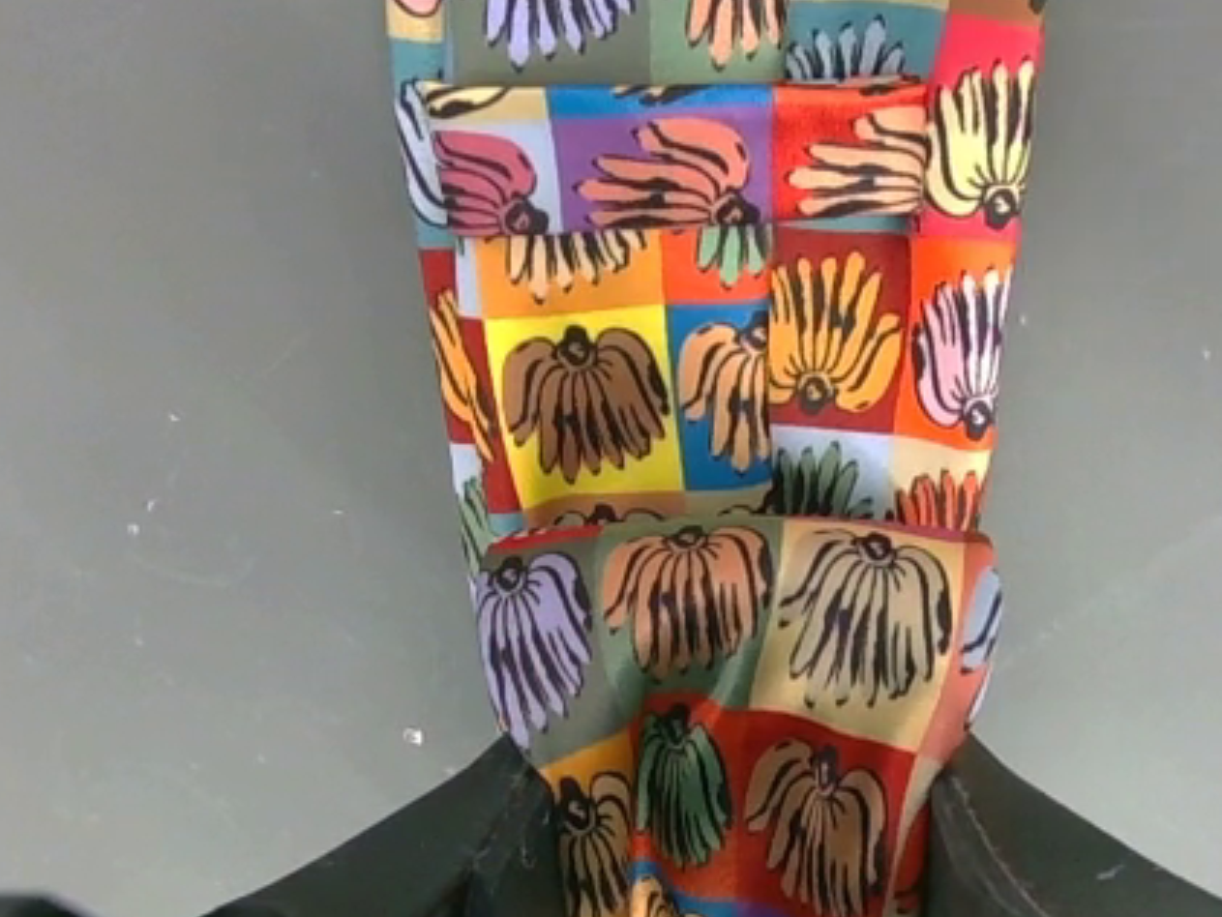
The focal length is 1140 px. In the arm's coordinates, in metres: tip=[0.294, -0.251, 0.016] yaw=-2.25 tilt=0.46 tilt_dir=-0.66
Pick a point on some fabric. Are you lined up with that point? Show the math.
Fabric: pixel (715, 103)
Going straight down, the gripper lands at: (742, 707)
Gap right in the image ≈ -0.001 m
Gap up in the image ≈ 0.074 m
Image right, in the arm's axes = (cos(yaw), sin(yaw)) = (cos(-2.25), sin(-2.25)) = (-0.628, -0.778)
Image up, in the arm's axes = (-sin(yaw), cos(yaw)) = (0.778, -0.628)
Move = gap right * image right + gap up * image up = -0.001 * (-0.628, -0.778) + 0.074 * (0.778, -0.628) = (0.058, -0.046) m
Goal = tip + move = (0.294, -0.251) + (0.058, -0.046) = (0.352, -0.297) m
Distance to move = sqrt(0.058^2 + (-0.046)^2) = 0.074 m
Lined up (within 0.02 m)? 0.074 >= 0.02, so no
